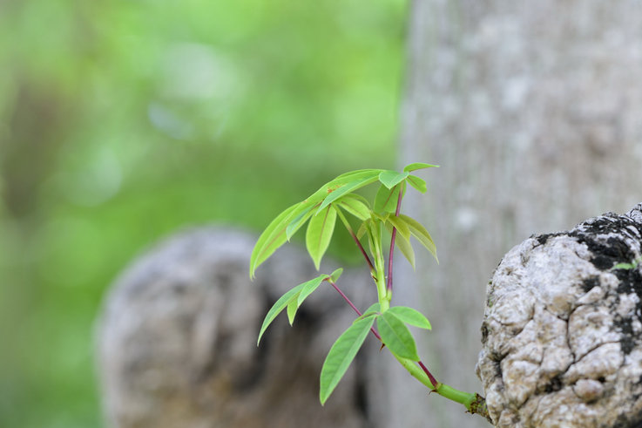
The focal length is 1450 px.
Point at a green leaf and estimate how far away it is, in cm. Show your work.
Position in the image: (343, 354)
Opposite edges: (321, 403), (370, 313)
Size in the image = sqrt((370 - 321)^2 + (403 - 313)^2) = 102 px
True size ≈ 4.2 cm
Distance from the camera = focal length * true size / size in the image = 1450 * 4.2 / 102 = 59.7 cm
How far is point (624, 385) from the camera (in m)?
0.56
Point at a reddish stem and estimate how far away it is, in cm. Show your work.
Position in the image: (375, 333)
Opposite edges: (327, 281), (437, 385)
Size in the image = sqrt((437 - 327)^2 + (385 - 281)^2) = 151 px
True size ≈ 6.0 cm
Distance from the camera = focal length * true size / size in the image = 1450 * 6.0 / 151 = 57.6 cm
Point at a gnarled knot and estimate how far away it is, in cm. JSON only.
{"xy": [566, 342], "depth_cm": 56.2}
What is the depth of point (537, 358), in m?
0.56
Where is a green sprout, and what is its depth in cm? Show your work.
Position in the image: (377, 260)
Opposite edges: (333, 178), (469, 412)
Size in the image = sqrt((469 - 333)^2 + (412 - 178)^2) = 271 px
True size ≈ 11.9 cm
Distance from the camera = focal length * true size / size in the image = 1450 * 11.9 / 271 = 63.7 cm
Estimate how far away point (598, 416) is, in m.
0.55
